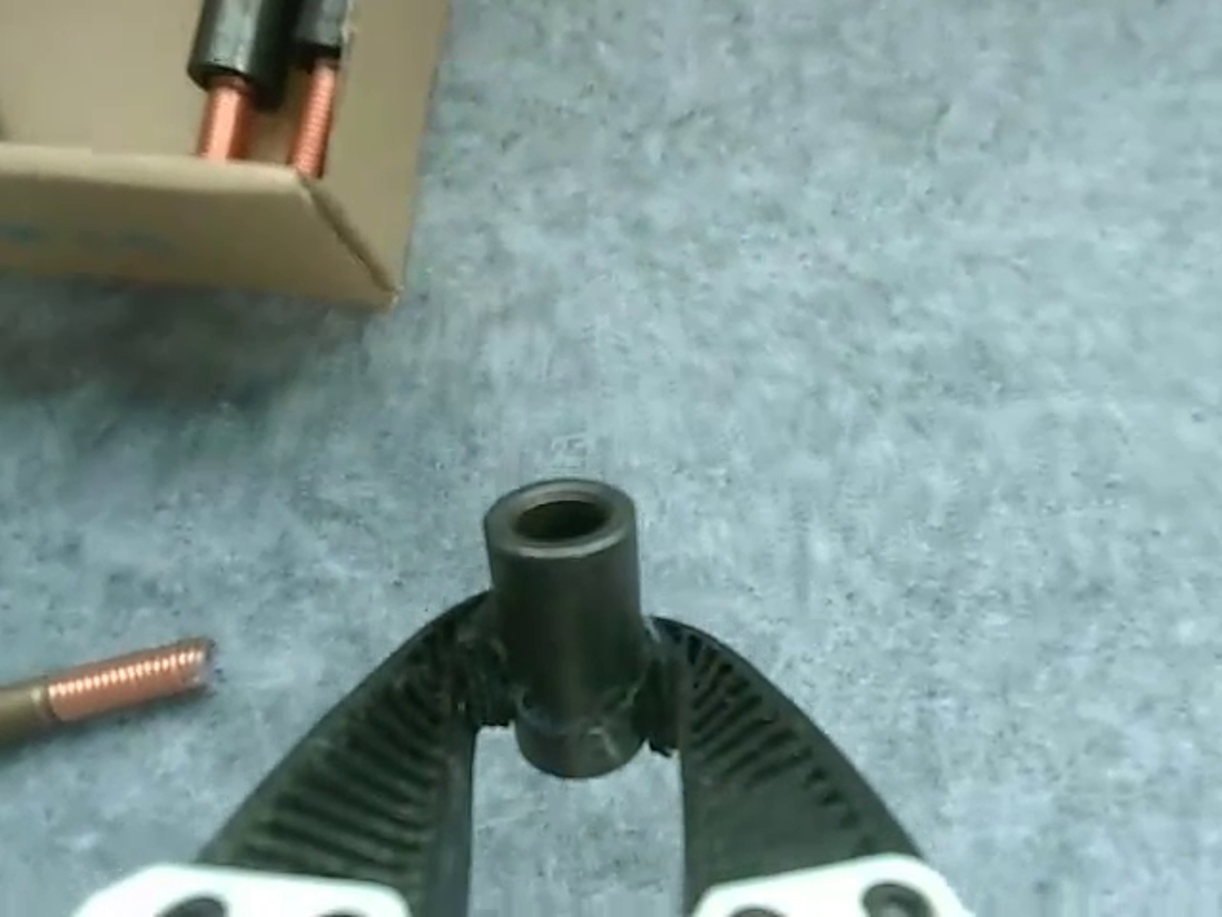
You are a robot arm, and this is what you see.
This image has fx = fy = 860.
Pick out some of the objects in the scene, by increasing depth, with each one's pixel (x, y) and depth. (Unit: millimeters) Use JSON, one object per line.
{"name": "copper threaded bolt", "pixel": [144, 677], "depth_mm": 157}
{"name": "copper threaded bolt", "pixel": [308, 151], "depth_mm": 168}
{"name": "copper threaded bolt", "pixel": [228, 111], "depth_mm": 169}
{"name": "brown cardboard box", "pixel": [100, 111], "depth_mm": 180}

